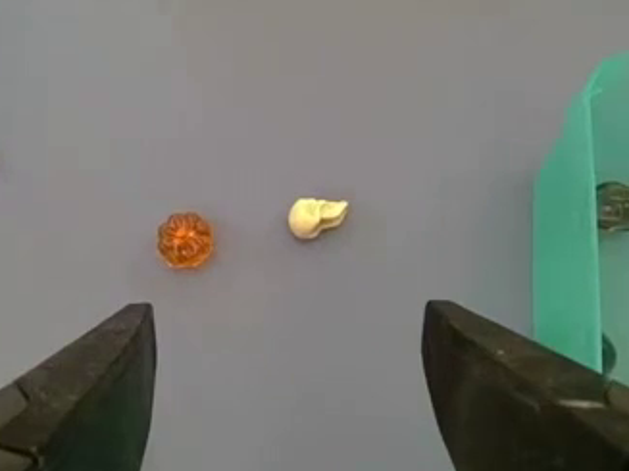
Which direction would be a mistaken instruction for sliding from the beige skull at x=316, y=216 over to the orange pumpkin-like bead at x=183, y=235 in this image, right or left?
Right.
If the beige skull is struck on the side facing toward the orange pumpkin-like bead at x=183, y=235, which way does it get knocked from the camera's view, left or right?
Right.
